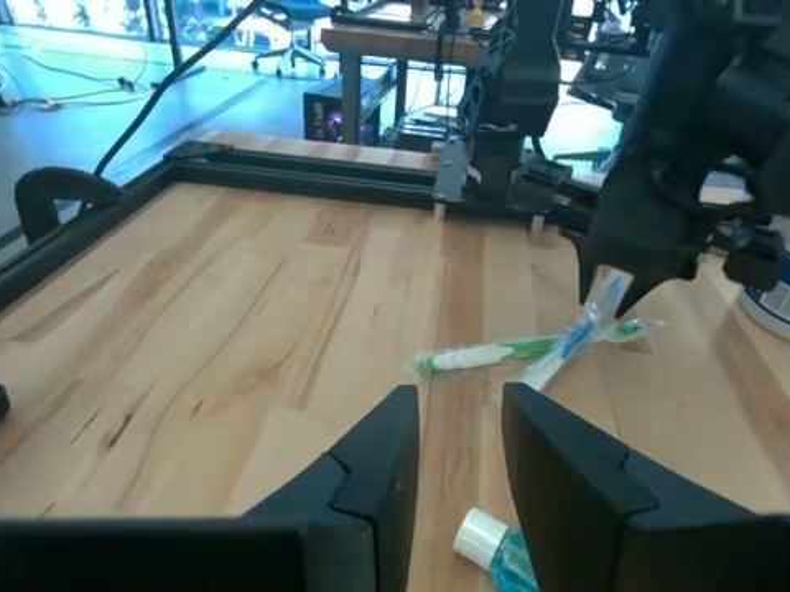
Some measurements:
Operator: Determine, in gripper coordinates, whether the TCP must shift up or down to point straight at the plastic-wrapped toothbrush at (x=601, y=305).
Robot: down
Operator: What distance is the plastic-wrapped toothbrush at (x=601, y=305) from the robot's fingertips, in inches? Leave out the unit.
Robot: 13.2
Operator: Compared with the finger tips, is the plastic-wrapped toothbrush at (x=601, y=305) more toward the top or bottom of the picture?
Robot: top
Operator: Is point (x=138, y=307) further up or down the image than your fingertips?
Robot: up
